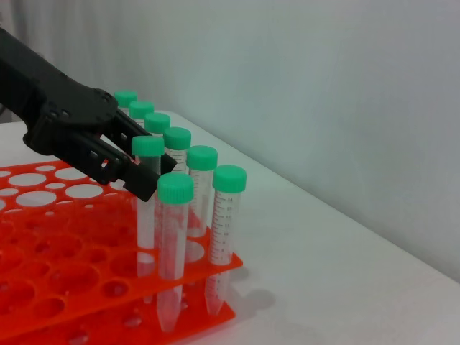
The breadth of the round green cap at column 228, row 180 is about 19 mm.
